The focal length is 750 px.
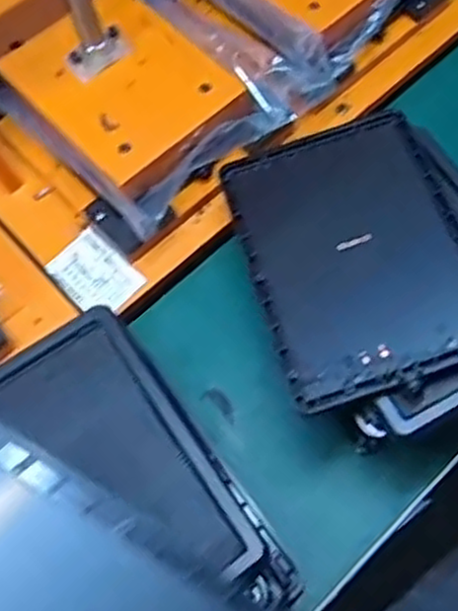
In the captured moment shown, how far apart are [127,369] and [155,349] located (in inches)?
1.88

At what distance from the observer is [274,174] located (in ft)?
1.425

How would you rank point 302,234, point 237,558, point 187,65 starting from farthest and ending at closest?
point 187,65 → point 302,234 → point 237,558

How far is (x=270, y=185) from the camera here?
1.414 feet

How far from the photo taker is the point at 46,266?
0.470 metres

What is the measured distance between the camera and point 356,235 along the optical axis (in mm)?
408

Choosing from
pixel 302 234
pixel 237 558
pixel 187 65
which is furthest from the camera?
pixel 187 65

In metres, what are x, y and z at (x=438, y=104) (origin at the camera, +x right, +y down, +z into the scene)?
(0.147, -0.141, 0.504)

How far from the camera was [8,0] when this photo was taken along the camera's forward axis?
19.15 inches

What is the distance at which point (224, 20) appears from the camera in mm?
513

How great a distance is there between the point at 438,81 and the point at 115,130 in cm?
23.0

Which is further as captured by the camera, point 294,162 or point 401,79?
point 401,79

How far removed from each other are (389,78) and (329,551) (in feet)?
1.016

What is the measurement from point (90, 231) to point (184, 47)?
5.18 inches

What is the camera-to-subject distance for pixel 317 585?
39.2 centimetres

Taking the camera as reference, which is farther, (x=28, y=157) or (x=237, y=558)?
(x=28, y=157)

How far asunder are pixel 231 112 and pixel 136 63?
69mm

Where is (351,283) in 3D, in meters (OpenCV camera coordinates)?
(0.066, -0.012, 0.398)

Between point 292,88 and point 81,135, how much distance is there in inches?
5.41

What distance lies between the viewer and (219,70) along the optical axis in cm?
46.0

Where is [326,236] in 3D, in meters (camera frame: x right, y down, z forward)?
(0.055, -0.039, 0.413)

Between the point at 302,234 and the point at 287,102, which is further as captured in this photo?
the point at 287,102

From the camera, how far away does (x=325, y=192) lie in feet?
1.390
